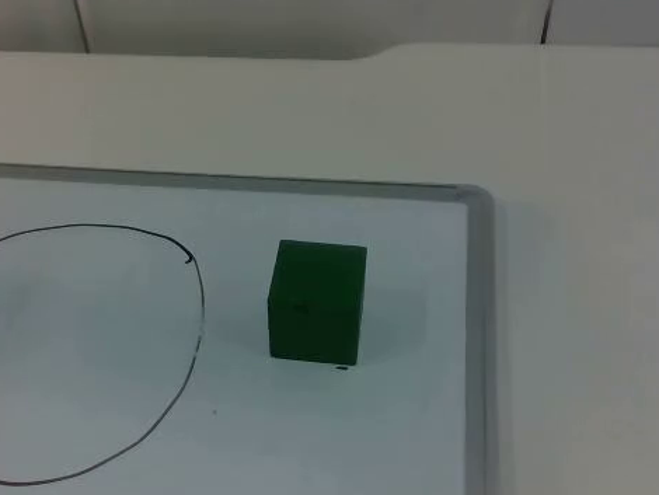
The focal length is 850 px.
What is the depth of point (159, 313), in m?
0.525
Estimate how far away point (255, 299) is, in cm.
52.7
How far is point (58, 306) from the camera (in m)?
0.535
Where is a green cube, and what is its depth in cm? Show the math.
Pixel: (318, 303)
Edges: (309, 360), (321, 243)
Size in pixels = sqrt((321 - 309)^2 + (360 - 243)^2) = 118 px
Physical size ≈ 6.6 cm
Depth = focal length * physical size / size in pixels = 850 * 6.6 / 118 = 47.5 cm
